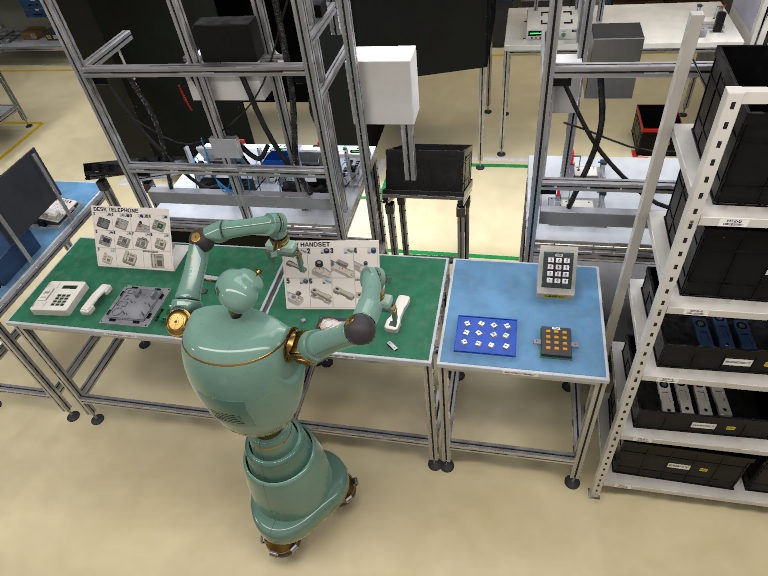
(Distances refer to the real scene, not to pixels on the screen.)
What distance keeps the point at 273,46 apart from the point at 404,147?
70.9cm

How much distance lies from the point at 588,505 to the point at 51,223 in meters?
3.12

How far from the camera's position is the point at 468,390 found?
3.17m

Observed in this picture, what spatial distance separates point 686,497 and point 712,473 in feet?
0.85

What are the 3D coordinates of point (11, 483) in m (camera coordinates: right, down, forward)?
(-1.976, 1.037, 3.028)

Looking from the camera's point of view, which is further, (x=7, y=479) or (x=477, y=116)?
(x=477, y=116)

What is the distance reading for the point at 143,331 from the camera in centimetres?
250.1

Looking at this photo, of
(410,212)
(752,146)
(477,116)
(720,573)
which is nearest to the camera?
(752,146)

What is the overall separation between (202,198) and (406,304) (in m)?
1.22

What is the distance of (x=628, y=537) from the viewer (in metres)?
2.53

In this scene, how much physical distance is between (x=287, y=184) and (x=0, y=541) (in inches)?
89.22

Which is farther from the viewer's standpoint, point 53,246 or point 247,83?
point 53,246

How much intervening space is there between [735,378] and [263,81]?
211.0 cm

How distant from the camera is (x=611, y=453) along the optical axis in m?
2.39

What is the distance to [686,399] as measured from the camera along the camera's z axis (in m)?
2.36

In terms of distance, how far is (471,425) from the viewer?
3009 mm

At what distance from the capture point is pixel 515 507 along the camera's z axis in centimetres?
267.7

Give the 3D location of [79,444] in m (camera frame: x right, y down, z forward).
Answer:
(-1.687, 0.867, 3.161)

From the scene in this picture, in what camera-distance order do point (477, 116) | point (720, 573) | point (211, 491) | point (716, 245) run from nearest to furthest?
point (716, 245), point (720, 573), point (211, 491), point (477, 116)

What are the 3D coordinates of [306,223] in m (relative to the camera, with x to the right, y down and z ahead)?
(-0.388, -0.323, 2.861)

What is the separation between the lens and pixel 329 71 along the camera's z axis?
8.163ft

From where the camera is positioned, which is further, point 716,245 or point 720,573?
point 720,573

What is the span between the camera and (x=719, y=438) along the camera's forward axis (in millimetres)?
2239
